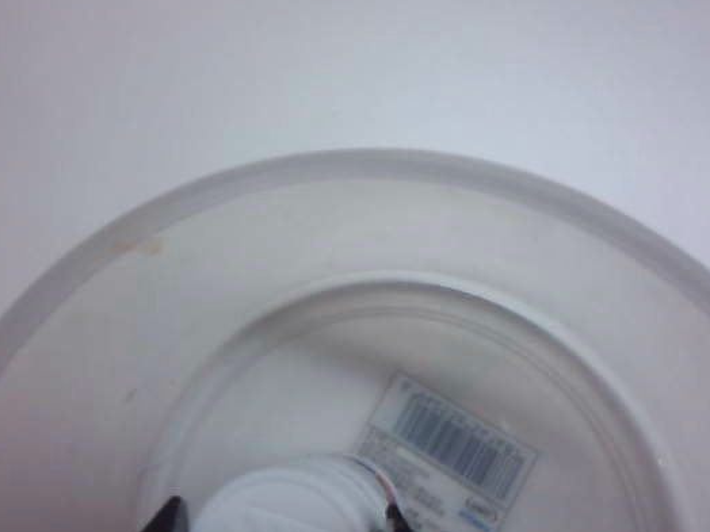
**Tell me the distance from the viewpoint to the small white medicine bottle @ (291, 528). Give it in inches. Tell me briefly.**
The z-distance from the camera to the small white medicine bottle @ (291, 528) is 3.7 in.

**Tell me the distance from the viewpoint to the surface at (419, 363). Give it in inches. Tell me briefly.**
The z-distance from the camera to the surface at (419, 363) is 6.3 in.

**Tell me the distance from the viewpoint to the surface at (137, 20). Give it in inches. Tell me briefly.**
The z-distance from the camera to the surface at (137, 20) is 8.0 in.

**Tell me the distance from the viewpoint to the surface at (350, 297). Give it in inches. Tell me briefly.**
The z-distance from the camera to the surface at (350, 297) is 6.6 in.

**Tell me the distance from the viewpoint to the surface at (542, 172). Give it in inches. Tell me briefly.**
The z-distance from the camera to the surface at (542, 172) is 6.6 in.

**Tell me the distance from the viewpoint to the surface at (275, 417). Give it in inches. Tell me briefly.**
The z-distance from the camera to the surface at (275, 417) is 6.5 in.

